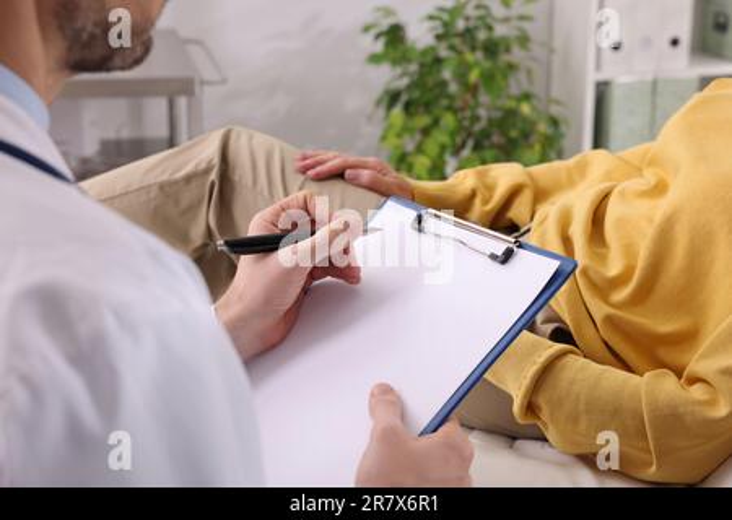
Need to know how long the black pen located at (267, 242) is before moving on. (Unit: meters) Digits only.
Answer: 0.14
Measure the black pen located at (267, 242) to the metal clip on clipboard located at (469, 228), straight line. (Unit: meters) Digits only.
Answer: 0.18
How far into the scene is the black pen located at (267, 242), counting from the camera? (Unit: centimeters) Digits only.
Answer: 136
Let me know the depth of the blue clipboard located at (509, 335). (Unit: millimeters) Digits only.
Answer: 1248
